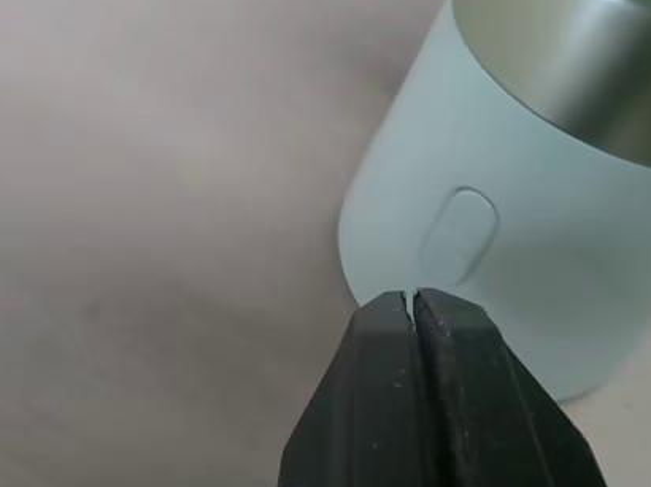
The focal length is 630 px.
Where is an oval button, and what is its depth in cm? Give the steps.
Pixel: (464, 233)
Endpoints: (434, 225), (485, 251)
Span in pixels = sqrt((485 - 434)**2 + (251 - 225)**2) = 57 px
Actual span ~ 1.1 cm
Depth = focal length * actual span / span in pixels = 630 * 1.1 / 57 = 12.2 cm
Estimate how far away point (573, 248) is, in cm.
11.2
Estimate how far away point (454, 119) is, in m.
0.113
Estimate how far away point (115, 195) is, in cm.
15.0
